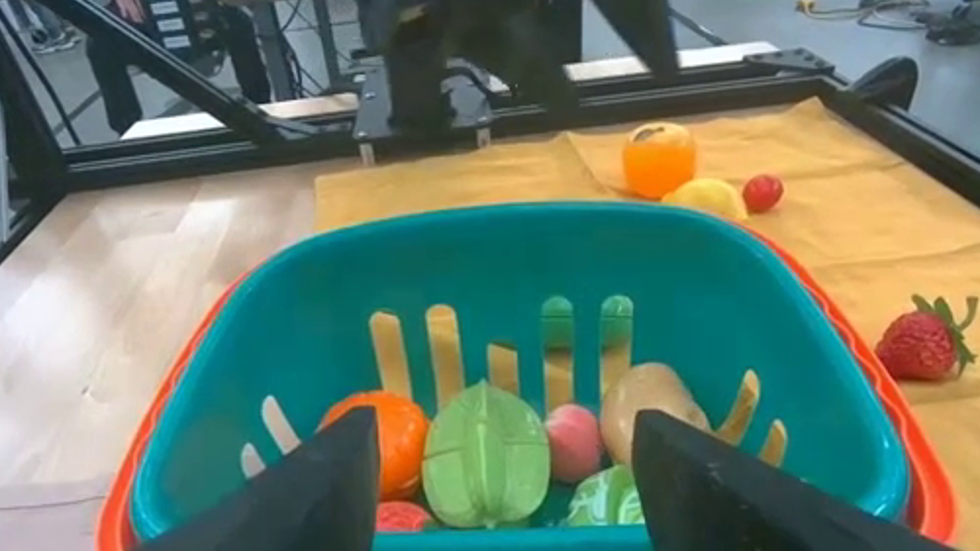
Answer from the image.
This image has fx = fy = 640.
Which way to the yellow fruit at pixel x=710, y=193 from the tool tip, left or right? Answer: Right
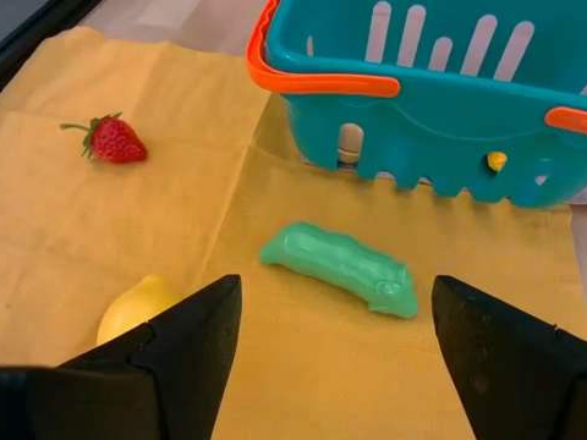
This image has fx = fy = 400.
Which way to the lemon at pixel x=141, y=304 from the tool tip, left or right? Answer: Left
